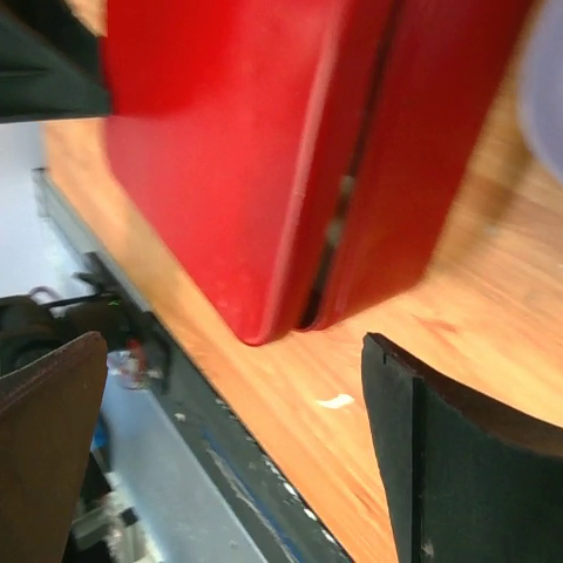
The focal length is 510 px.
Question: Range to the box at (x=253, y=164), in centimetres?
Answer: 16.6

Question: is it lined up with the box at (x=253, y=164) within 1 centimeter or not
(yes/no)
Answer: no

